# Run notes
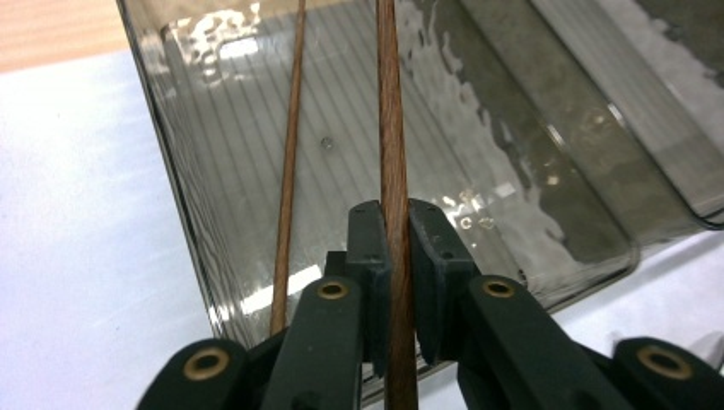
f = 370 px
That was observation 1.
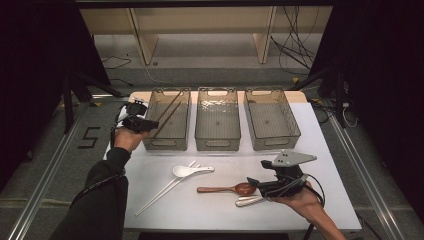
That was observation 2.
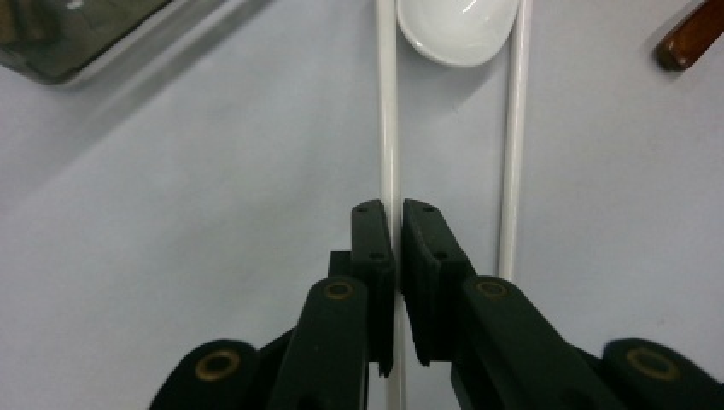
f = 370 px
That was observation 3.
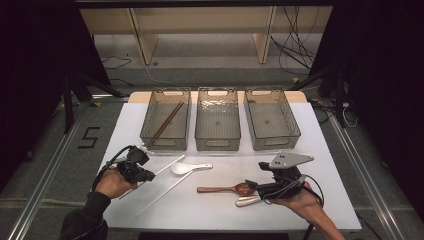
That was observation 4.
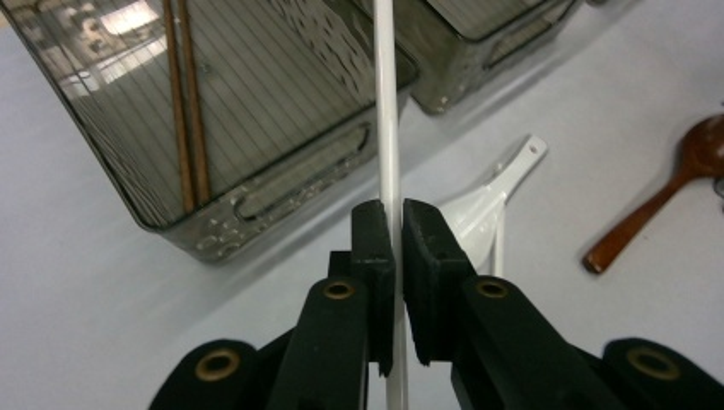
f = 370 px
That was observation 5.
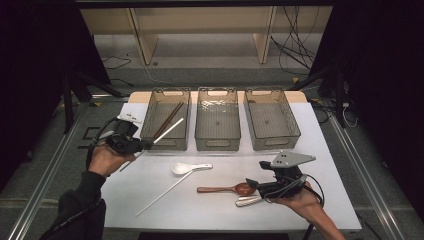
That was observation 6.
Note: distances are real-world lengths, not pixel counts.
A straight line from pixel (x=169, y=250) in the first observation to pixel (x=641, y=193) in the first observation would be 23.2 cm long.
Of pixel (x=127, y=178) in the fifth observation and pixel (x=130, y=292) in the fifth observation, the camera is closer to pixel (x=127, y=178) in the fifth observation.
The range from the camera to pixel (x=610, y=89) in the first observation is 27.2 cm.
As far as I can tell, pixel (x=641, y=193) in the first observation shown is 16.6 cm from the camera.
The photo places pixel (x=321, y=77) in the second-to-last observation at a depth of 27.6 cm.
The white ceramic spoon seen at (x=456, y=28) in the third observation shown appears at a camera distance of 14.3 cm.
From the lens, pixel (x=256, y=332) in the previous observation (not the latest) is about 21.3 cm away.
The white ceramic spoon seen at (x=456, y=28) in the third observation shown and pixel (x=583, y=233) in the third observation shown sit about 9.6 cm from each other.
